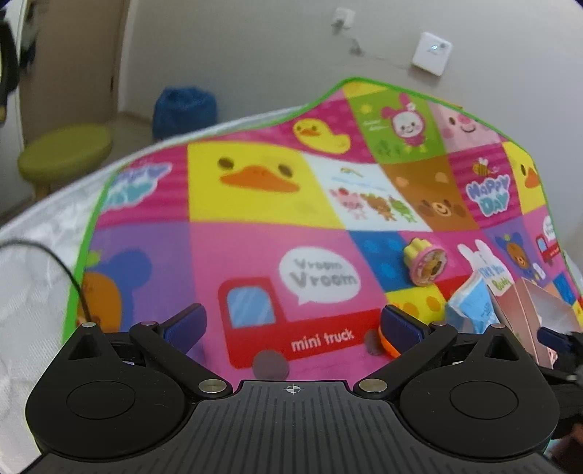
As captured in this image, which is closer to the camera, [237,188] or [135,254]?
[135,254]

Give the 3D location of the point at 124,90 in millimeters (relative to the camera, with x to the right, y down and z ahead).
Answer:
(-1294, -1150, 1574)

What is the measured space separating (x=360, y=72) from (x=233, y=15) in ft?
2.42

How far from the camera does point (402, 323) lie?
0.364ft

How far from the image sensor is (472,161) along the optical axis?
54.0 cm

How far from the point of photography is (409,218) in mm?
437

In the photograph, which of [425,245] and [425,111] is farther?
[425,111]

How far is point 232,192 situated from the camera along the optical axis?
12.15 inches

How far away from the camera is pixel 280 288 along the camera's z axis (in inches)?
9.31

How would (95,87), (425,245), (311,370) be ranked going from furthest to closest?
(95,87) > (425,245) > (311,370)

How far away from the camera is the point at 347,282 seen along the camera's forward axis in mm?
274

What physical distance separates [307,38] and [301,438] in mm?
1331

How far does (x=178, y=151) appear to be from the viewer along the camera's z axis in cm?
35.0

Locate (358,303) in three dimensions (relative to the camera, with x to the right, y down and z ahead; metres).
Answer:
(0.066, 0.063, 0.259)

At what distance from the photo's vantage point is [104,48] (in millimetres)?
1189

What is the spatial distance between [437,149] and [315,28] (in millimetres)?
856

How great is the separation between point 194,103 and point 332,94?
34.85 inches

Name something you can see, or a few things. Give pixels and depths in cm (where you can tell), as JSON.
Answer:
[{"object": "glossy patchwork play mat", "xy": [254, 190], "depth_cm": 32.7}, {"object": "orange ridged plastic toy", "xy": [387, 345]}, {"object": "round pink-rimmed stamp toy", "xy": [427, 263], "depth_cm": 29.2}]
